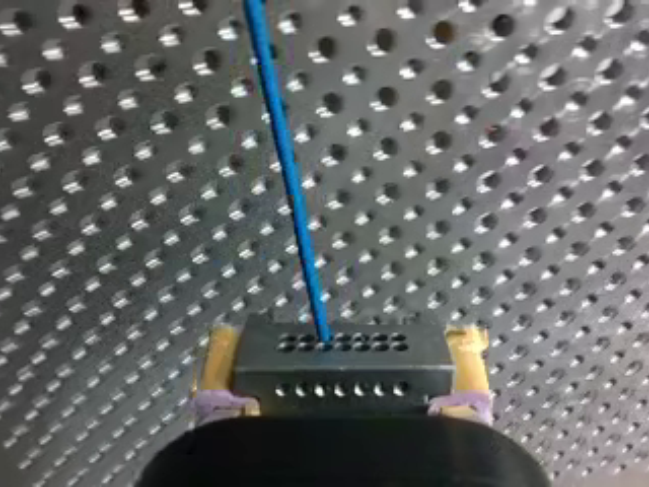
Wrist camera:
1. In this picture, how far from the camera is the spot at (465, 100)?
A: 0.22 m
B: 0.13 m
A
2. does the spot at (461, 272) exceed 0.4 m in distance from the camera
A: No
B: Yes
A
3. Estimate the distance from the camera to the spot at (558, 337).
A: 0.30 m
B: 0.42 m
A
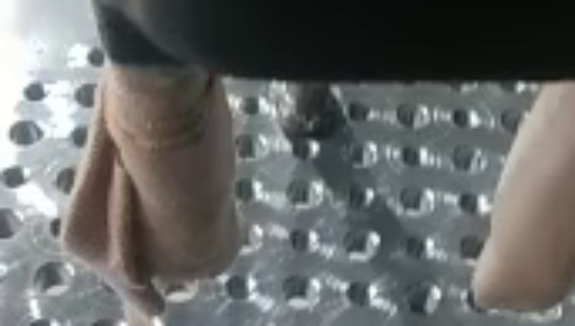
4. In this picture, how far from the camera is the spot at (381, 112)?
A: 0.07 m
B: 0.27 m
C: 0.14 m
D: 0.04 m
B
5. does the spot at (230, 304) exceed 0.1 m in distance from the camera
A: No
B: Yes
B
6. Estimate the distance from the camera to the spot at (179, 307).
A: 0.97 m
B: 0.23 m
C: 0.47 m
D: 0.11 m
B
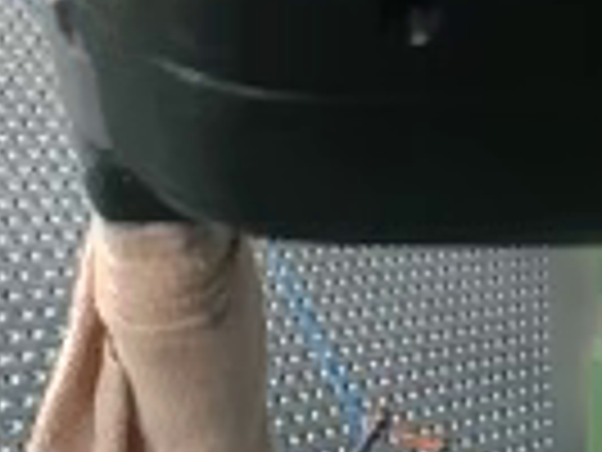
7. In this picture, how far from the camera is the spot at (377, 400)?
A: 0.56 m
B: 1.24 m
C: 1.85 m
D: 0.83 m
D
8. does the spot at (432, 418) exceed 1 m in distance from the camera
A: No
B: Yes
A
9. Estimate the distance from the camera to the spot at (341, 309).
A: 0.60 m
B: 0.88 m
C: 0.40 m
B
